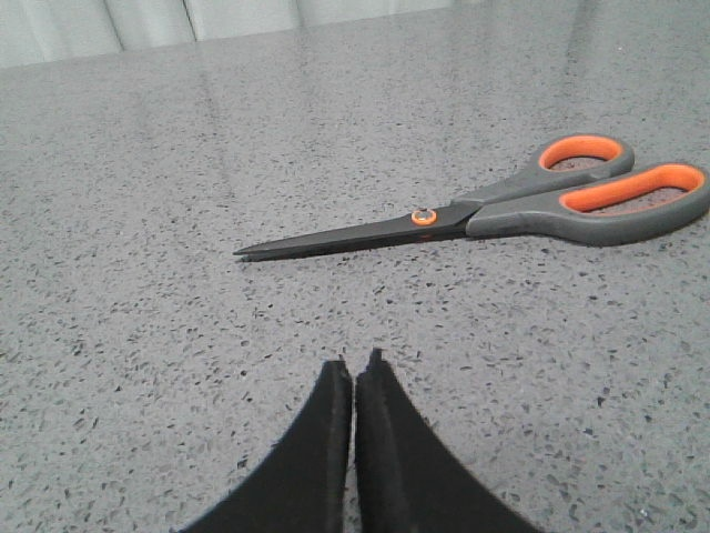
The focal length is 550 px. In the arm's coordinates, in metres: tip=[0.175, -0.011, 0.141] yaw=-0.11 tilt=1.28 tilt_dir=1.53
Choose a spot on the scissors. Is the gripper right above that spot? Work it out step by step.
Scissors: at (476, 218)
Going straight down, the gripper lands at: (378, 498)
Error right in the picture ≈ 0.045 m
Error up in the picture ≈ 0.115 m
Picture right, in the arm's axes = (cos(yaw), sin(yaw)) = (cos(-0.11), sin(-0.11)) = (0.994, -0.110)
Picture up, in the arm's axes = (-sin(yaw), cos(yaw)) = (0.110, 0.994)
Move = error right * picture right + error up * picture up = 0.045 * (0.994, -0.110) + 0.115 * (0.110, 0.994) = (0.057, 0.109) m
New position = tip + move = (0.175, -0.011) + (0.057, 0.109) = (0.232, 0.098) m
Distance to move = sqrt(0.057^2 + 0.109^2) = 0.123 m
Lined up (within 0.02 m)? 0.123 >= 0.02, so no
